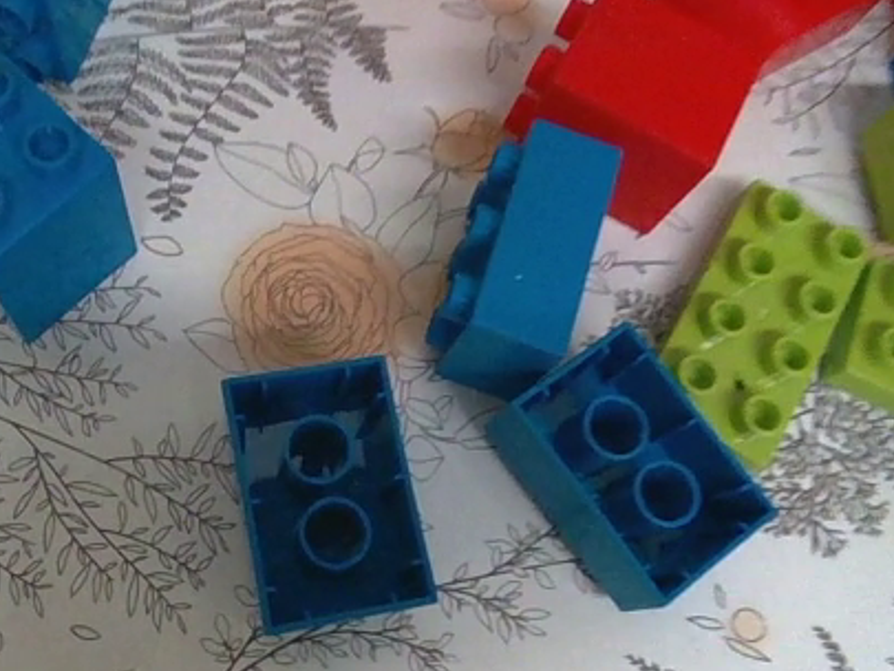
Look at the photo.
required jaw opening for the upturned blue brick = 31mm.
the upturned blue brick longest visible dimension = 47mm.
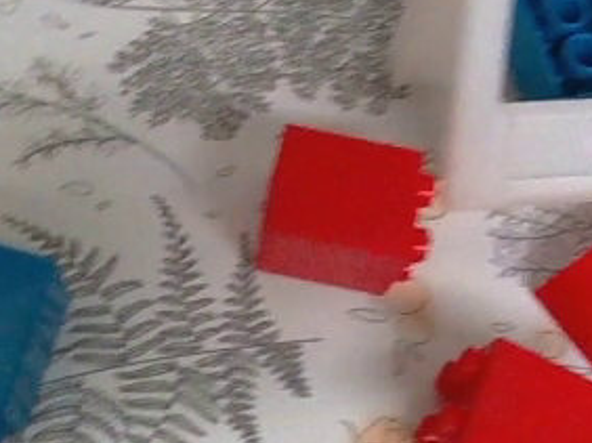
required jaw opening for the red brick = 42mm.
